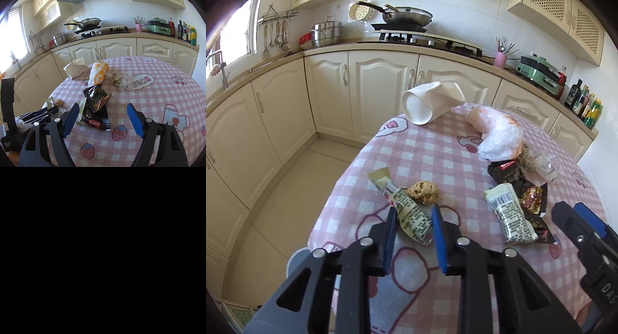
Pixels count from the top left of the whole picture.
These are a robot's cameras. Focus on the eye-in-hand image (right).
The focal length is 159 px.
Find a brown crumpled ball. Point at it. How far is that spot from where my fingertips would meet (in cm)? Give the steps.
Where the fingertips would meet: pixel (413, 212), depth ≈ 13.1 cm
Brown crumpled ball: pixel (423, 195), depth ≈ 13.4 cm
Forward = object depth - fingertip depth = 13.4 - 13.1 = 0.3 cm
Right of the fingertips ≈ 0.9 cm
Down from the fingertips ≈ -1.5 cm
Total distance = √(forward² + right² + down²) = √(0.3² + 0.9² + (-1.5)²) = 1.8 cm
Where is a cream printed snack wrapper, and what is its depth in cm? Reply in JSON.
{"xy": [409, 215], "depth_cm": 12.2}
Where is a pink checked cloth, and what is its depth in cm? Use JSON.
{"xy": [425, 154], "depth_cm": 18.7}
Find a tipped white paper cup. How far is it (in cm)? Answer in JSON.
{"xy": [425, 105], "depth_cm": 19.3}
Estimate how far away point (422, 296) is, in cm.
8.8
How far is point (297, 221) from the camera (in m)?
0.74
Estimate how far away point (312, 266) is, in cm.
5.4
